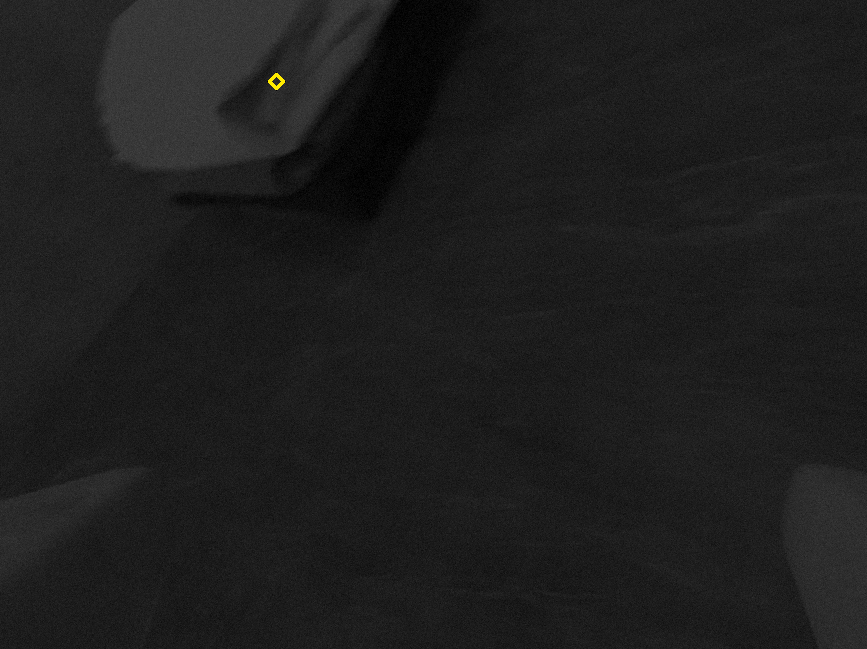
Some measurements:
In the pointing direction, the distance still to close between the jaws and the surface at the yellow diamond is 31.3 centimeters.
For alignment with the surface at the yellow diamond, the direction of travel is left.
